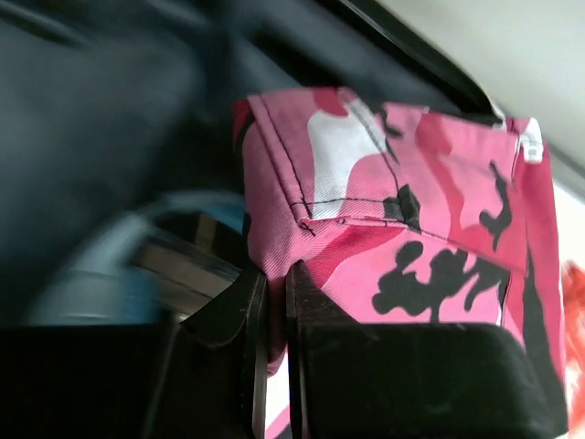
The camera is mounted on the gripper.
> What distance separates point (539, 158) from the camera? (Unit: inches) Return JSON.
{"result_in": 11.1}
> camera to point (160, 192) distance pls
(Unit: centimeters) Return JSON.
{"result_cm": 27.7}
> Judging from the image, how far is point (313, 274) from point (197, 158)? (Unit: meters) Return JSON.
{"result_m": 0.184}
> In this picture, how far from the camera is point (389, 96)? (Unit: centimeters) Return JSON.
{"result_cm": 29.0}
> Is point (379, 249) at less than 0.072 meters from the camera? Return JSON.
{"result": false}
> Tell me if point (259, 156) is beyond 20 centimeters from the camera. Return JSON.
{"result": false}
